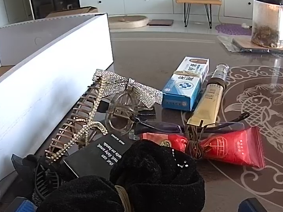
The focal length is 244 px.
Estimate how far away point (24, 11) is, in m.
3.644
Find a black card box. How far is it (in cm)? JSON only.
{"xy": [97, 156], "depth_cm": 20.7}
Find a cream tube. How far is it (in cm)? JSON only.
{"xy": [209, 97], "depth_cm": 30.8}
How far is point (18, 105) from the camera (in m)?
0.232
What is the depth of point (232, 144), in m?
0.219
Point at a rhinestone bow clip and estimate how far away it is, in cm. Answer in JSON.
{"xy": [128, 85], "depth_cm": 27.4}
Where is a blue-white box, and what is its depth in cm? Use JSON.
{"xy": [186, 83], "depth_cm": 31.8}
